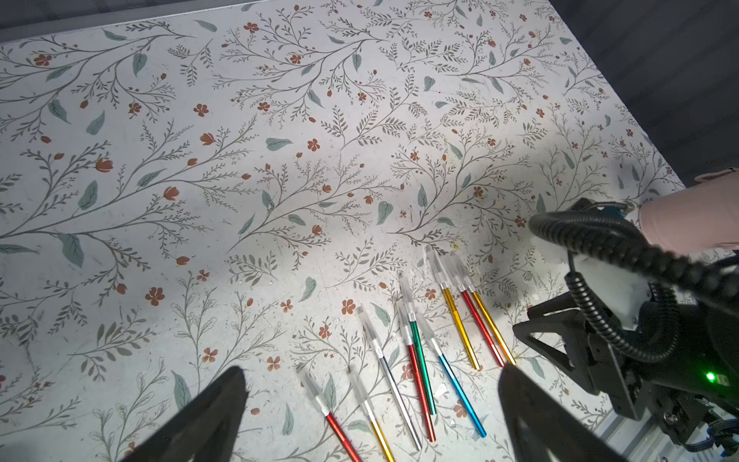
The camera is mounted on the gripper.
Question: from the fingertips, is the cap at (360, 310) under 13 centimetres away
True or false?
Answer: False.

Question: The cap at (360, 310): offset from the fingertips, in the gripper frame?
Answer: 0.9 centimetres left / 12.4 centimetres down / 16.6 centimetres forward.

